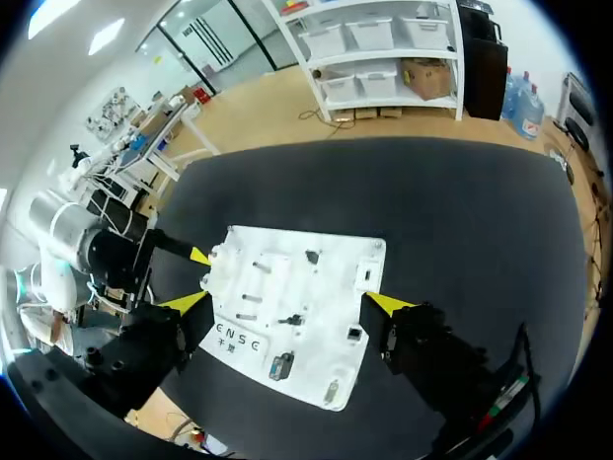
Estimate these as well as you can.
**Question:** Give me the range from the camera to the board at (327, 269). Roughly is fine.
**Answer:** 0.3 m

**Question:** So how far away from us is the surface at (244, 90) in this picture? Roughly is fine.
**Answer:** 2.5 m

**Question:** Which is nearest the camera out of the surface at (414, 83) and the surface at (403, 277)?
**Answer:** The surface at (403, 277)

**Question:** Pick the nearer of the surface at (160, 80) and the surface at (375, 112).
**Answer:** The surface at (375, 112)

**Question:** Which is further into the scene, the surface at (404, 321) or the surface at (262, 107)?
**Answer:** The surface at (262, 107)

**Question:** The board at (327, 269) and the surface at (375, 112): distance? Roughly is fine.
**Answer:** 1.5 m

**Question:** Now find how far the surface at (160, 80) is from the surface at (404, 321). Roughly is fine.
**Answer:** 4.3 m

